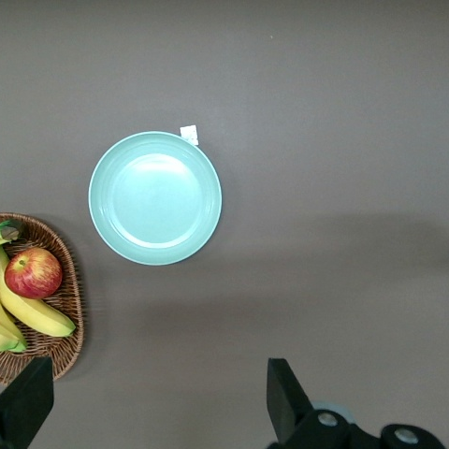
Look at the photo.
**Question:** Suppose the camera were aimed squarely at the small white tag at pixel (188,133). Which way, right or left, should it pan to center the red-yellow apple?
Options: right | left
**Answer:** left

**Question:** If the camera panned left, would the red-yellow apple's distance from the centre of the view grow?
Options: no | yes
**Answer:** no

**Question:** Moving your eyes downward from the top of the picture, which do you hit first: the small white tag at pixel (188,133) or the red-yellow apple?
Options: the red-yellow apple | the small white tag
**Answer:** the small white tag

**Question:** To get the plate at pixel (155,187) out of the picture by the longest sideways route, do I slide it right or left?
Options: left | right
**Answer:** right

